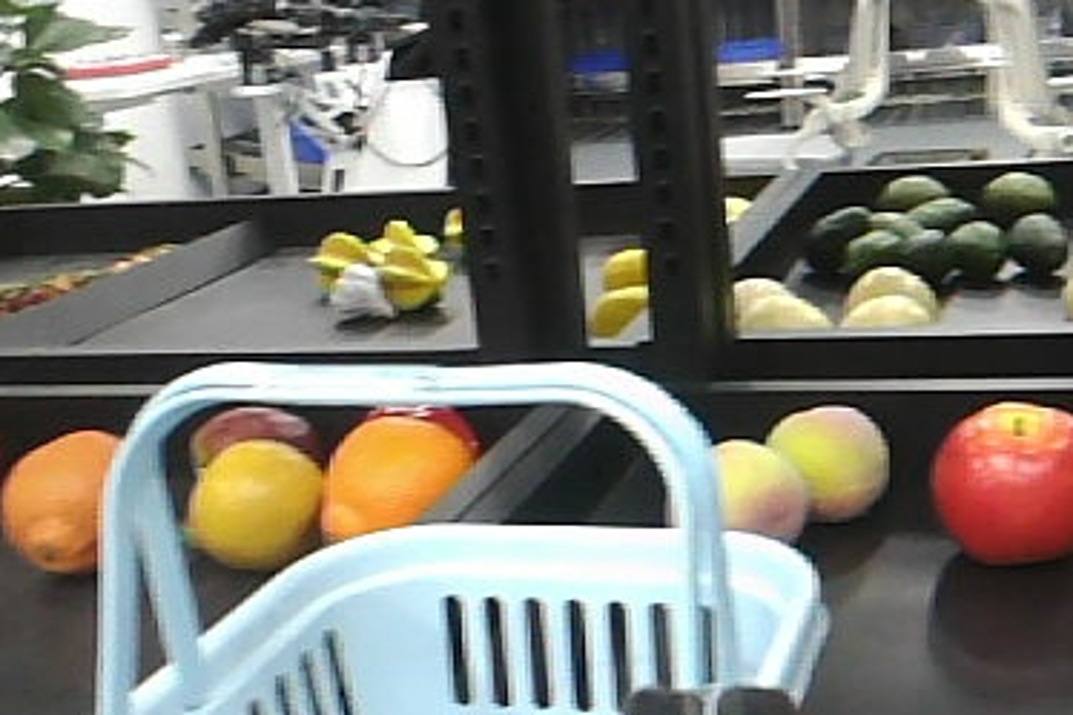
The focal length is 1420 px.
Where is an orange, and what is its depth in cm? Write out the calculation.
Pixel: (397, 466)
Edges: (326, 486), (468, 452)
Apparent size = √((468 − 326)² + (486 − 452)²) = 146 px
Actual size ≈ 8.8 cm
Distance = focal length × actual size / apparent size = 1420 × 8.8 / 146 = 85.6 cm
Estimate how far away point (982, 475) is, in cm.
79.1
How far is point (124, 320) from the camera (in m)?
1.608
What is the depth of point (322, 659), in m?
0.516
